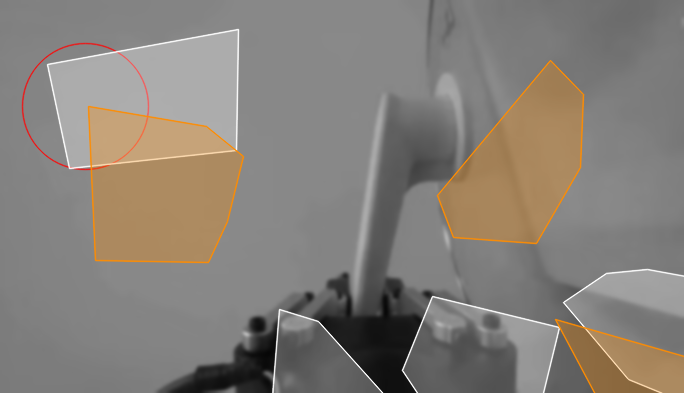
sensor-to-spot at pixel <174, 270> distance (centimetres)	51.1
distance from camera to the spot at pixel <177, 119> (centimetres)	52.6
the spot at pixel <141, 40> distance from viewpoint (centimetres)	53.3
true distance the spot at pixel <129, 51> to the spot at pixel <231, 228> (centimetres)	31.0
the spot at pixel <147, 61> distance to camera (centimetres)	53.1
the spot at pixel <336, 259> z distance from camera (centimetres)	51.3
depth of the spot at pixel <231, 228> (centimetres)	51.6
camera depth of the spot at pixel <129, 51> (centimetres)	53.2
